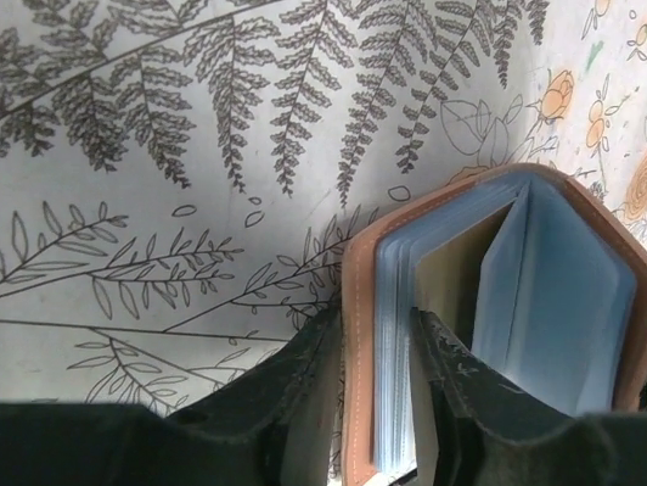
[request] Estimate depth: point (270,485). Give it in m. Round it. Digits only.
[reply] 0.06
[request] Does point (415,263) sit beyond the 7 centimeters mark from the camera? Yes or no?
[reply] yes
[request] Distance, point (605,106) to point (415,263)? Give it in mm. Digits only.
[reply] 123
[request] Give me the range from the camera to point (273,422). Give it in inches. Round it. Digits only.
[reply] 3
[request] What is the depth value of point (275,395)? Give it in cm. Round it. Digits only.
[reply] 8
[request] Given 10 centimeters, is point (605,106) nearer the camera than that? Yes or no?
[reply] no
